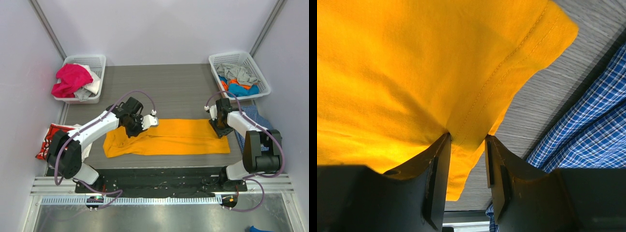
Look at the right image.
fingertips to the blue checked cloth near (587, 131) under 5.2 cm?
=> No.
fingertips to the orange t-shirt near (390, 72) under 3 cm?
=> No.
